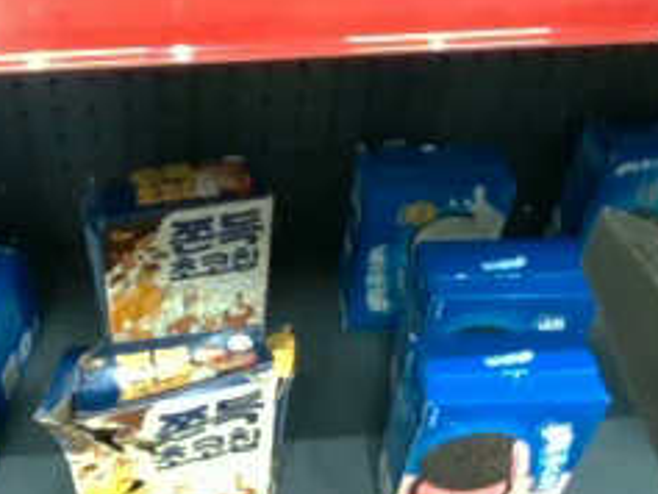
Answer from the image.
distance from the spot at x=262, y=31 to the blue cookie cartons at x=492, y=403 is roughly 28.5 centimetres
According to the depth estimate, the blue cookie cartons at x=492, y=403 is 47.4 centimetres from the camera.
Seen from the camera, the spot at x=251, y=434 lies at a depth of 45.9 centimetres.
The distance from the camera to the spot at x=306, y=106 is 63.4 centimetres.
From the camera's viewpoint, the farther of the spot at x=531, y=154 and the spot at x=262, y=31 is the spot at x=531, y=154.
